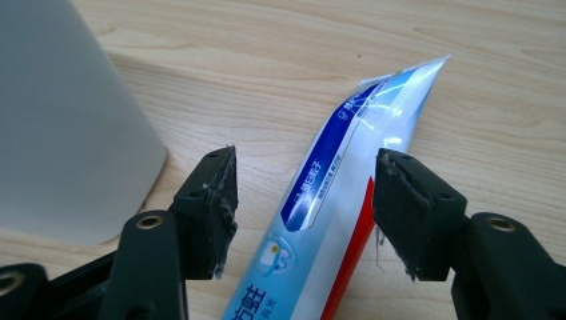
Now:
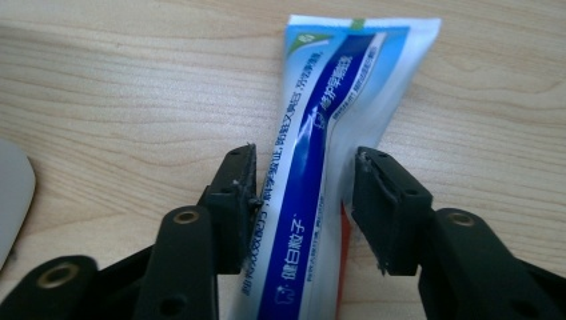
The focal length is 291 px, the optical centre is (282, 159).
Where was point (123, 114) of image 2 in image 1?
[224, 121]
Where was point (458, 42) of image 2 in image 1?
[461, 90]
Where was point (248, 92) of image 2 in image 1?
[311, 113]
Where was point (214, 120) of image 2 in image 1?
[286, 129]
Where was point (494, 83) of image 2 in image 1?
[490, 118]
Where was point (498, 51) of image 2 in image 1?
[491, 98]
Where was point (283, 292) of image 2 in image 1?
moved
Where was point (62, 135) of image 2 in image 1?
[182, 131]
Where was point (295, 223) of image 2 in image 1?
moved
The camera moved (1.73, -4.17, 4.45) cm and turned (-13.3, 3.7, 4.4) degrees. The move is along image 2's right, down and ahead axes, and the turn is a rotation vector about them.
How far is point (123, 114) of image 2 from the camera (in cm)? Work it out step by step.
Match in image 1: (224, 121)
Lens distortion: small
Corrected for the turn = (224, 121) rotated by (13.3, -3.7, -4.4) degrees = (194, 53)
Shift in x = 194 - 123 = 71 px
Pixels from centre = 194 - 282 = -88 px
Depth = (focal length * move right - pixels from centre * move ahead) / shift = (291 * 1.73 - (-88) * 4.45) / 71 = (503.43 - (-391.6)) / 71 = 895.03 / 71 = 12.6 cm
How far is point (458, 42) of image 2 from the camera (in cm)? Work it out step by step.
Match in image 1: (461, 90)
Lens distortion: small
Corrected for the turn = (461, 90) rotated by (13.3, -3.7, -4.4) degrees = (442, 3)
Shift in y = 3 - 42 = -39 px
Pixels from centre = 3 - 159 = -156 px
Depth = (focal length * move down - pixels from centre * move ahead) / shift = (291 * (-4.17) - (-156) * 4.45) / (-39) = (-1213.47 - (-694.2)) / (-39) = -519.27 / (-39) = 13.3 cm
